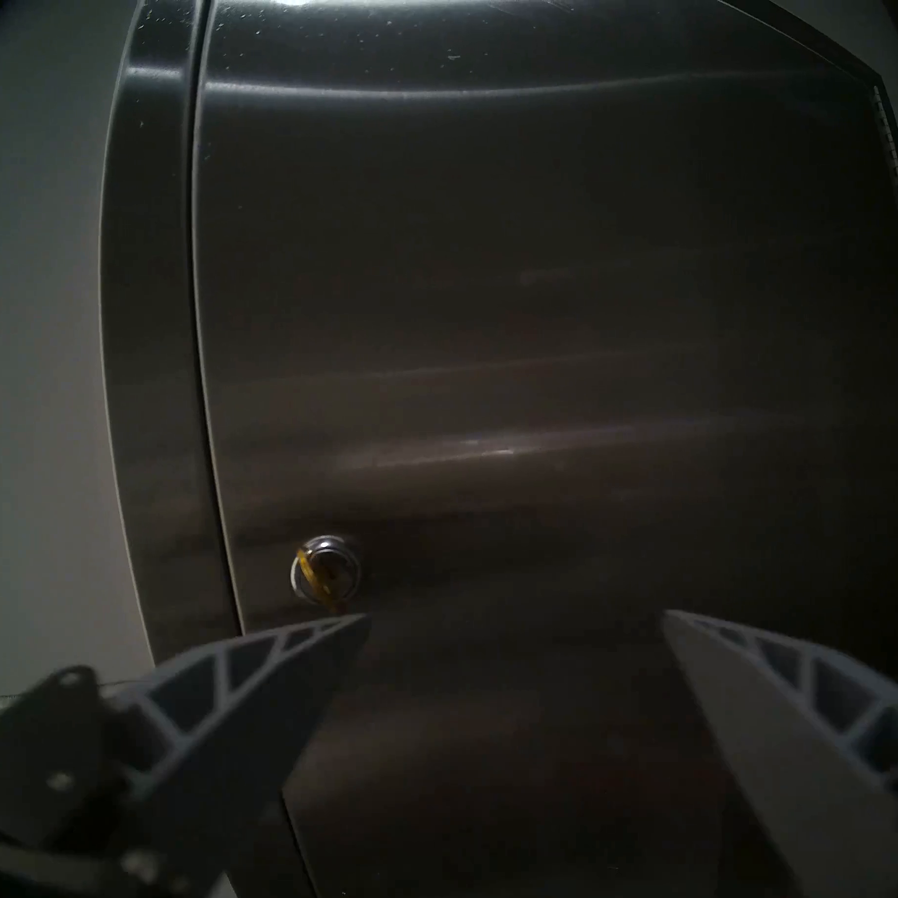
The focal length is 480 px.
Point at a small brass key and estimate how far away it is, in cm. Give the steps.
Pixel: (329, 579)
Edge pixels: (314, 604), (339, 536)
Size in the image = sqrt((339 - 314)^2 + (604 - 536)^2) = 72 px
True size ≈ 2.1 cm
Distance from the camera = focal length * true size / size in the image = 480 * 2.1 / 72 = 14.0 cm
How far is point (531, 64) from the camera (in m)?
0.150
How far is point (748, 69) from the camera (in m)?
0.196
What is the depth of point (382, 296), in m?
0.137
